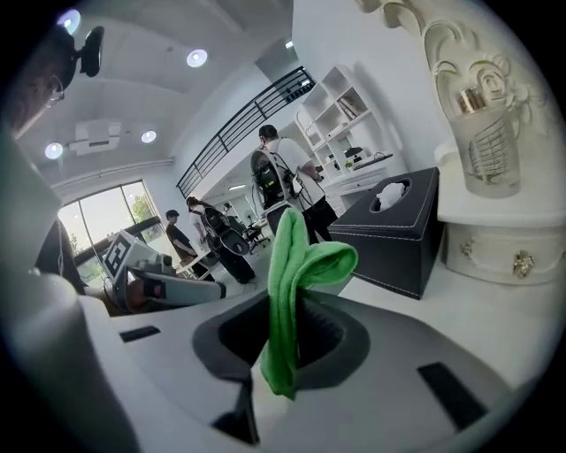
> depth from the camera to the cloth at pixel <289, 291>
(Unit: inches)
3.5 inches
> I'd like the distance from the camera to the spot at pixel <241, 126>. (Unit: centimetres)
323.0 centimetres
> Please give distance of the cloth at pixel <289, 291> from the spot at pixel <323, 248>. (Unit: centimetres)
4.1 centimetres
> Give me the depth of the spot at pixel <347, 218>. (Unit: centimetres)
17.9 centimetres
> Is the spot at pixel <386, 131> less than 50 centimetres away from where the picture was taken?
no
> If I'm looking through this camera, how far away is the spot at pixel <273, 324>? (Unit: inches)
3.5 inches
